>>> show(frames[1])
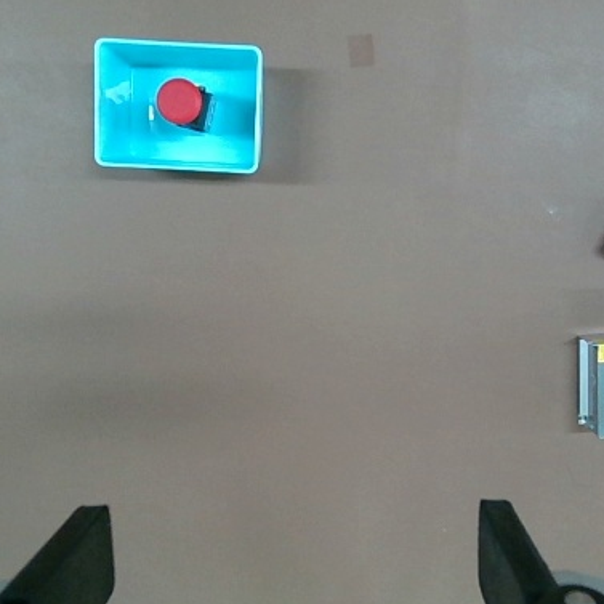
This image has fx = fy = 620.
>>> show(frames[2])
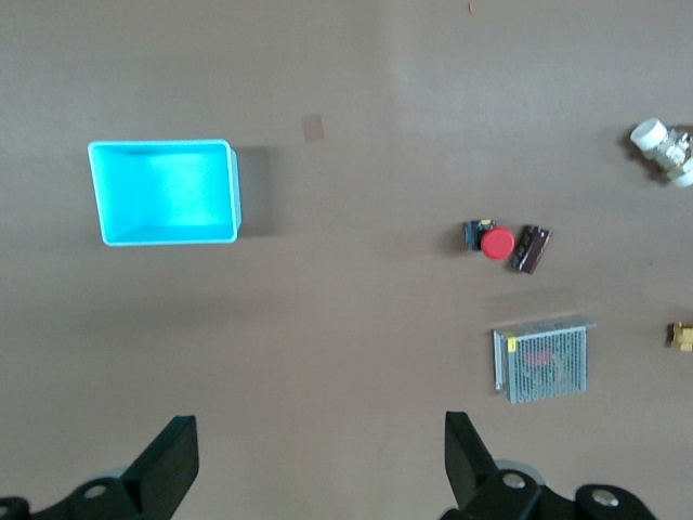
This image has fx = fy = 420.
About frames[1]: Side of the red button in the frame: left.
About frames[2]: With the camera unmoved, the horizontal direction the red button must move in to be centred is left.
